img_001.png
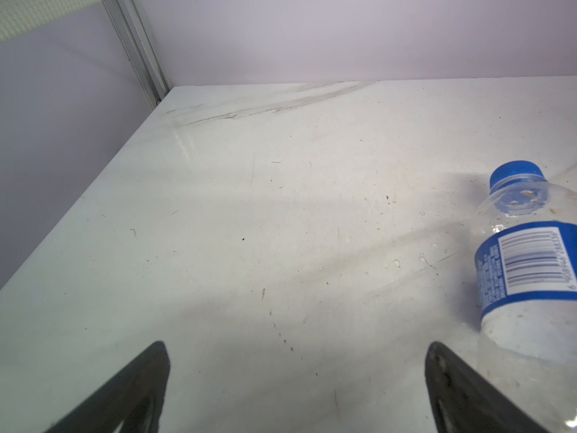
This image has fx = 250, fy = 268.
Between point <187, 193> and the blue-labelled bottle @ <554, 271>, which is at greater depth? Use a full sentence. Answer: Between the blue-labelled bottle @ <554, 271> and point <187, 193>, the one that lies farther from the camera is point <187, 193>.
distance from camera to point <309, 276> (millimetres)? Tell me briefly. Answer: The distance between the lens and point <309, 276> is 180 millimetres.
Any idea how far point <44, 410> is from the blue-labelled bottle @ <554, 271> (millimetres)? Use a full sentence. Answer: The distance separating point <44, 410> and the blue-labelled bottle @ <554, 271> is roughly 269 millimetres.
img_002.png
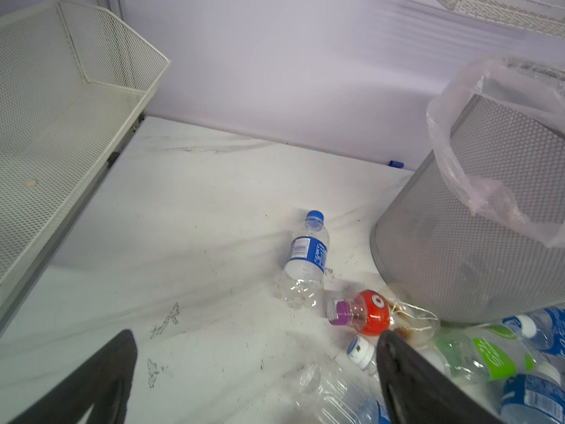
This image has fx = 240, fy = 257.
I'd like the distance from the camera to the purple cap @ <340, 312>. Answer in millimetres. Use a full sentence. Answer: The distance between the lens and the purple cap @ <340, 312> is 327 millimetres.
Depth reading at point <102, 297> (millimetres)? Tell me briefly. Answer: Point <102, 297> appears at a camera distance of 291 millimetres.
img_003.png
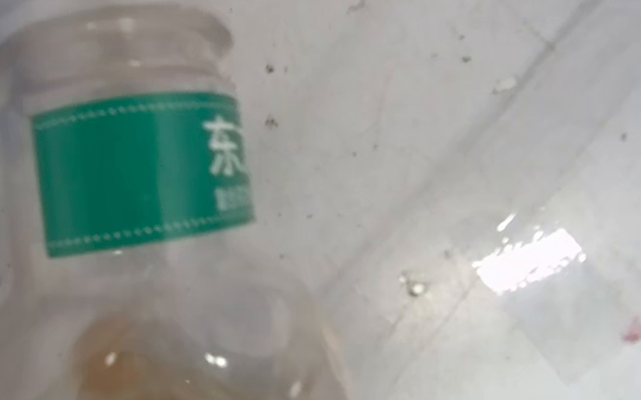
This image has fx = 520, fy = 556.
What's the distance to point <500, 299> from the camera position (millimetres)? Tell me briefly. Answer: Point <500, 299> has a depth from the camera of 122 millimetres.
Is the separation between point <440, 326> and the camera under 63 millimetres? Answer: nope
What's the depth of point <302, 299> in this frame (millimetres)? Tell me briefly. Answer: The depth of point <302, 299> is 114 millimetres.
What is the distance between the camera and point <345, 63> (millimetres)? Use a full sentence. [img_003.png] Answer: Relative to the camera, point <345, 63> sits at a depth of 111 millimetres.
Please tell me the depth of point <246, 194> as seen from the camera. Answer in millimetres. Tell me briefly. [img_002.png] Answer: The picture puts point <246, 194> at a depth of 461 millimetres.
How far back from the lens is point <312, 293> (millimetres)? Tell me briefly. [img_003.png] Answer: Point <312, 293> has a depth from the camera of 116 millimetres.
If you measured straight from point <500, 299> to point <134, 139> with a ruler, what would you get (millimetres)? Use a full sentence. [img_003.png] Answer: The vector from point <500, 299> to point <134, 139> has a length of 87 millimetres.
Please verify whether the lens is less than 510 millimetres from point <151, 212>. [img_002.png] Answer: yep
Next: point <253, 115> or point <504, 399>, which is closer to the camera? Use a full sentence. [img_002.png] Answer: Between point <253, 115> and point <504, 399>, the one closer to the camera is point <504, 399>.
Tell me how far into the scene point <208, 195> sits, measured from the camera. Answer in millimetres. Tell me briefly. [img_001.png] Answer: The depth of point <208, 195> is 243 millimetres.
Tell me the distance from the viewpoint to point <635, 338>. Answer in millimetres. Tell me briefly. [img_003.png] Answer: The camera sees point <635, 338> at a depth of 128 millimetres.
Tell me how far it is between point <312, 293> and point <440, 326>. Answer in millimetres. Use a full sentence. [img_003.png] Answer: The segment joining point <312, 293> and point <440, 326> has a length of 27 millimetres.
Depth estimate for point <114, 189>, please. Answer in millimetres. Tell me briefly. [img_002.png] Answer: In camera coordinates, point <114, 189> has a depth of 389 millimetres.
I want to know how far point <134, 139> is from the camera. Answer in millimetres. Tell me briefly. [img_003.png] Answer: Point <134, 139> is at a depth of 65 millimetres.
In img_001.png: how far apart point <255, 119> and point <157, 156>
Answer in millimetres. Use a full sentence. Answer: Measured point to point, point <255, 119> and point <157, 156> are 121 millimetres apart.
